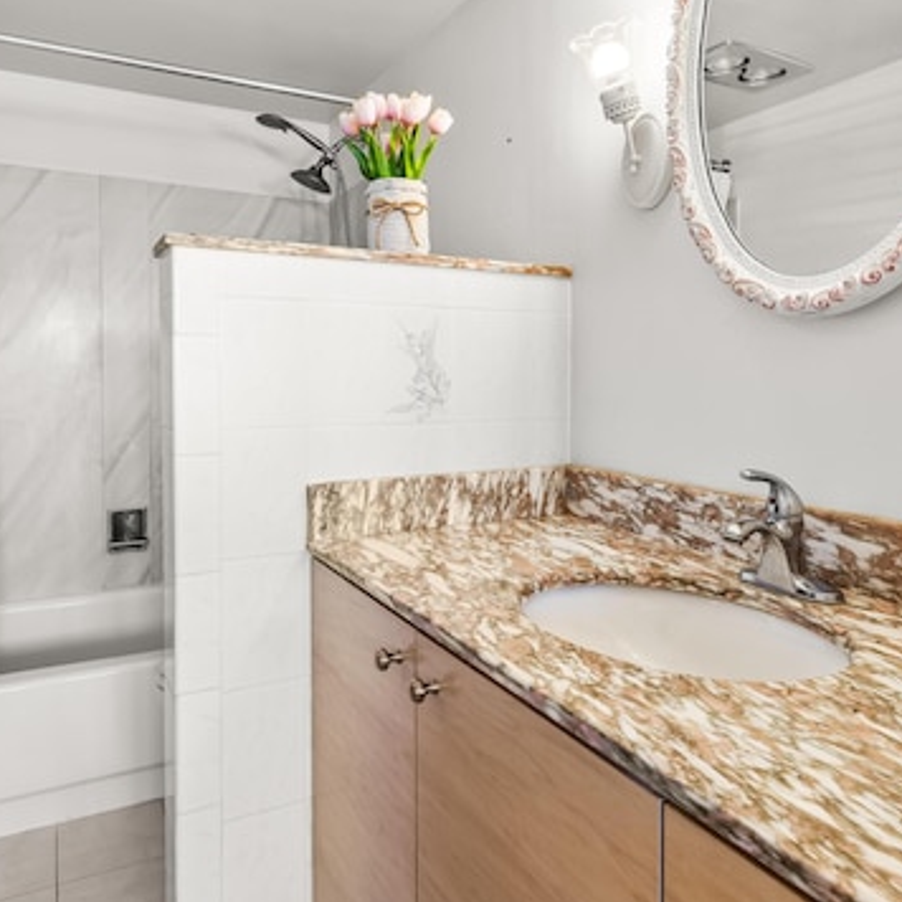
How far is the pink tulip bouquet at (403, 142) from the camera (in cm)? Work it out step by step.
Endpoints: (339, 124), (453, 124)
Physical span: about 25.2 cm
Apparent span = 453 - 339 = 114 px
Focal length: about 670 px
Distance = focal length * physical span / apparent span = 670 * 25.2 / 114 = 148.1 cm
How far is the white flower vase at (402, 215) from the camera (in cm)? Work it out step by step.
Endpoints: (398, 177), (398, 253)
Physical span: about 16.5 cm
Apparent span = 253 - 177 = 76 px
Distance = focal length * physical span / apparent span = 670 * 16.5 / 76 = 145.5 cm
